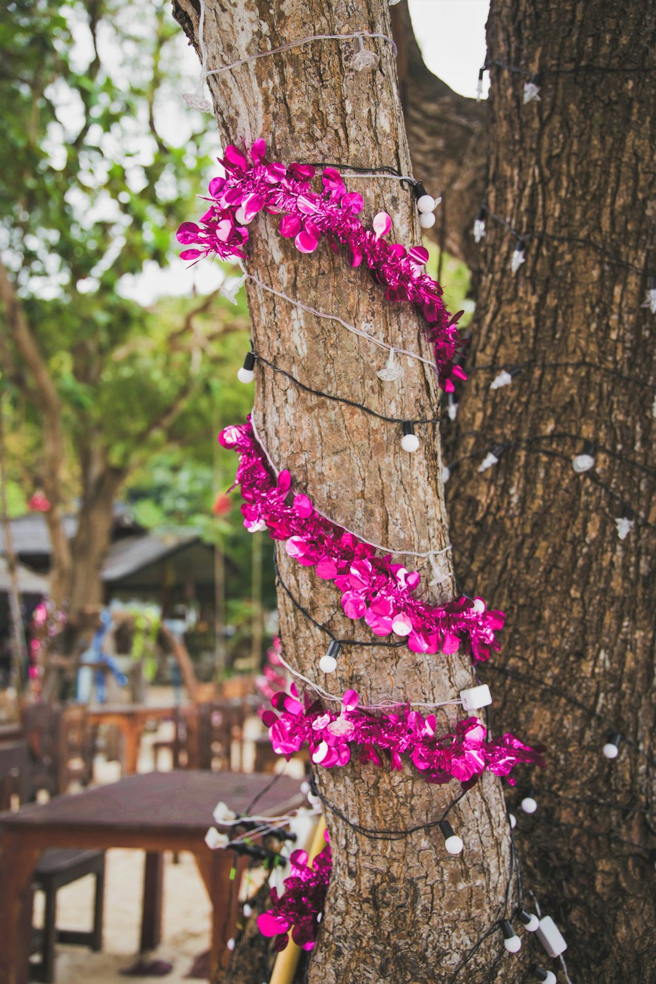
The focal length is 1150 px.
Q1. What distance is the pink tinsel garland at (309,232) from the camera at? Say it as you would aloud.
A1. one hundred fourteen centimetres

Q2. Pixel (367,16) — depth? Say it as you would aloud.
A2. one hundred nineteen centimetres

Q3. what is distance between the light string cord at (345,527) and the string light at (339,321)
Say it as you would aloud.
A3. twenty-one centimetres

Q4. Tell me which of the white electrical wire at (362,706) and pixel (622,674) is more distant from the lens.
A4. pixel (622,674)

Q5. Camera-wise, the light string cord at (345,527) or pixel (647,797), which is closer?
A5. the light string cord at (345,527)

